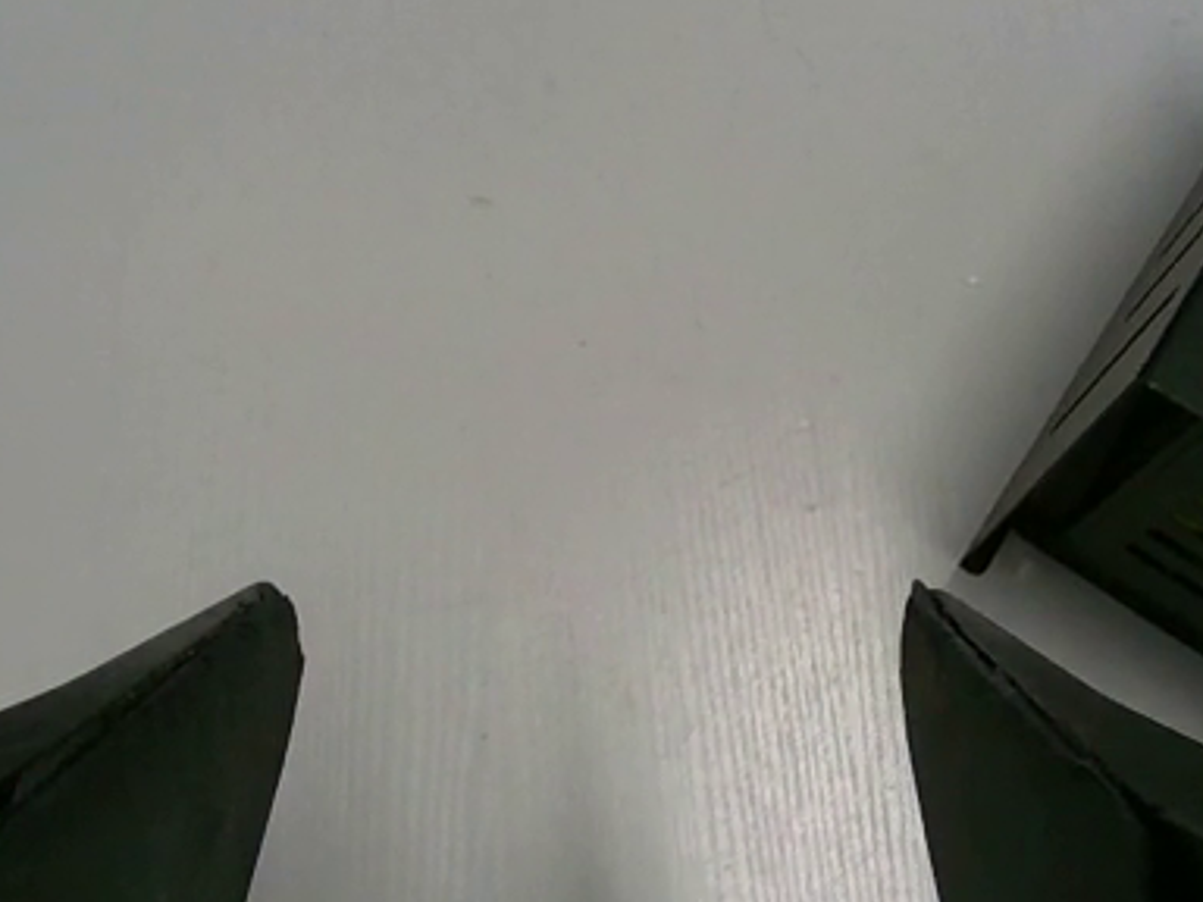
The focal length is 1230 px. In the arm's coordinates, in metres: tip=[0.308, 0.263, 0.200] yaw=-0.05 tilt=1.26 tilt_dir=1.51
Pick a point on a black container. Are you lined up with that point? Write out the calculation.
Black container: at (1182, 371)
Spot straight below the gripper: (584, 803)
Error right in the picture ≈ 0.107 m
Error up in the picture ≈ 0.063 m
Picture right, in the arm's axes = (cos(yaw), sin(yaw)) = (cos(-0.05), sin(-0.05)) = (0.999, -0.050)
Picture up, in the arm's axes = (-sin(yaw), cos(yaw)) = (0.050, 0.999)
Move = error right × picture right + error up × picture up = 0.107 × (0.999, -0.050) + 0.063 × (0.050, 0.999) = (0.110, 0.058) m
Goal = tip + move = (0.308, 0.263) + (0.110, 0.058) = (0.418, 0.321) m
Length of the move = √(0.110² + 0.058²) = 0.124 m
Lined up (within 0.02 m)? 0.124 ≥ 0.02, so no
